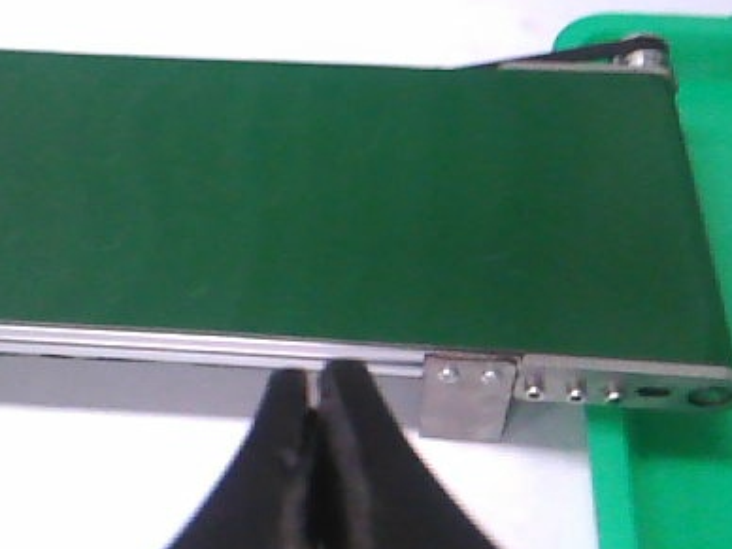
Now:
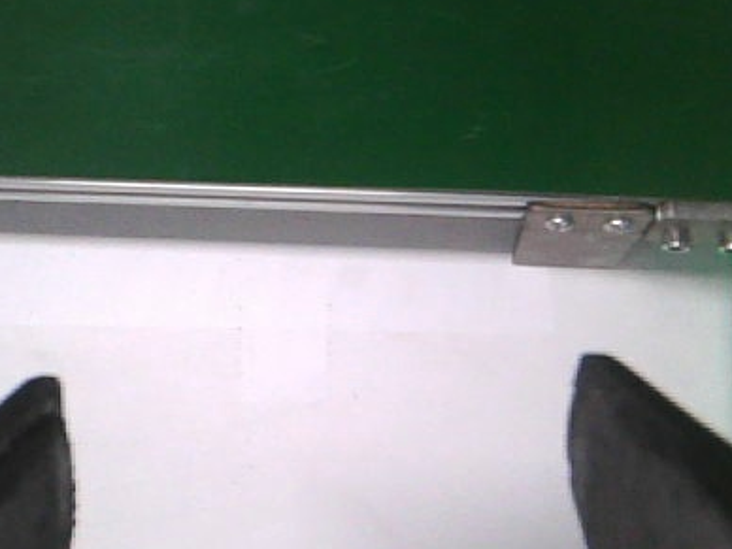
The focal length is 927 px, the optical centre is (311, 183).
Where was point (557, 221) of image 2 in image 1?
[446, 373]
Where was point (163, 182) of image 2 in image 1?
[142, 328]
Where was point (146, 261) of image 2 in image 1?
[109, 427]
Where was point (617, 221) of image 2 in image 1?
[490, 373]
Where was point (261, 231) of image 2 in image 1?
[209, 405]
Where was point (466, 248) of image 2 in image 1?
hidden
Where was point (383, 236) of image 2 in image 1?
hidden
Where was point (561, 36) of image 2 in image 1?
[447, 239]
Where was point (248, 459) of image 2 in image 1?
out of view
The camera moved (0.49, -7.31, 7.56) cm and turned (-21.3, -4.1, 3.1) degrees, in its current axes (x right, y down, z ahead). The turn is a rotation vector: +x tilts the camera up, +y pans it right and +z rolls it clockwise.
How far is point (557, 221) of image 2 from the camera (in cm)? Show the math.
Same point in image 1: (446, 373)
Lens distortion: small
With the camera's turn undone = (446, 373) rotated by (21.3, 4.1, -3.1) degrees = (515, 15)
Disparity in y = 15 - 221 = -206 px
Pixels from centre = 15 - 183 = -168 px
Depth = (focal length * move down - pixels from centre * move ahead) / disparity = (927 * (-7.31) - (-168) * 7.56) / (-206) = (-6776.37 - (-1270.08)) / (-206) = -5506.29 / (-206) = 26.7 cm
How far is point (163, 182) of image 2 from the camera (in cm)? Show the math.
Same point in image 1: (142, 328)
Lens distortion: small
With the camera's turn undone = (142, 328) rotated by (21.3, 4.1, -3.1) degrees = (208, -13)
Disparity in y = -13 - 182 = -195 px
Pixels from centre = -13 - 183 = -196 px
Depth = (focal length * move down - pixels from centre * move ahead) / disparity = (927 * (-7.31) - (-196) * 7.56) / (-195) = (-6776.37 - (-1481.76)) / (-195) = -5294.61 / (-195) = 27.2 cm
